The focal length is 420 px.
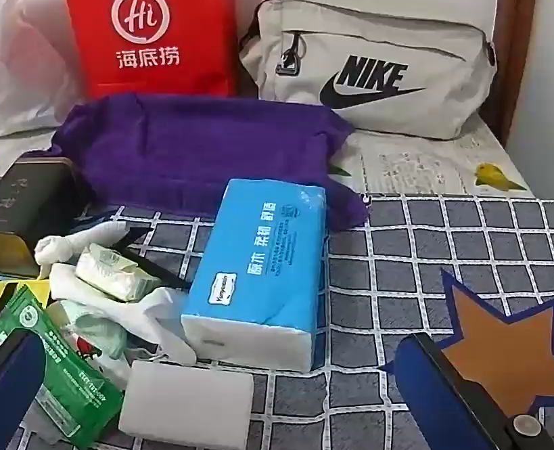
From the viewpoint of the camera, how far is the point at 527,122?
2.120 feet

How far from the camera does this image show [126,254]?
358 mm

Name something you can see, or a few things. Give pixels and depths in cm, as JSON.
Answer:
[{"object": "blue tissue pack", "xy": [258, 267], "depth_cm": 29.1}, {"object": "white foam block", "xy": [187, 403], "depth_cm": 23.8}]

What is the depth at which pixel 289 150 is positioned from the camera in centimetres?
49.5

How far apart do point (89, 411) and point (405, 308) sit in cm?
26.0

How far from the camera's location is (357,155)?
1.672 ft

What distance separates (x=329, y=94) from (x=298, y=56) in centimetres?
6.7

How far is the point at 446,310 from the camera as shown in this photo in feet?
1.10

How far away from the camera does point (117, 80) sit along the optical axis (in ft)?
1.86

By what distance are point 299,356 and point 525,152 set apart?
63.5 centimetres

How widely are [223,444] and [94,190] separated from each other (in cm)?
30.5

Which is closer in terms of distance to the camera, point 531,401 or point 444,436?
point 444,436

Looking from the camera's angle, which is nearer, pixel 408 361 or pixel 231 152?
pixel 408 361

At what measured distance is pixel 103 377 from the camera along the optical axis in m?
0.25

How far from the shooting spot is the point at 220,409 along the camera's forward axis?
0.781ft

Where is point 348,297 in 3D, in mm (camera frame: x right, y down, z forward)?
(60, 60, 344)

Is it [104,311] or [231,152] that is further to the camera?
[231,152]

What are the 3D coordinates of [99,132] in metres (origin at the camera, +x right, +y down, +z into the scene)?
(-0.247, -0.130, 0.538)
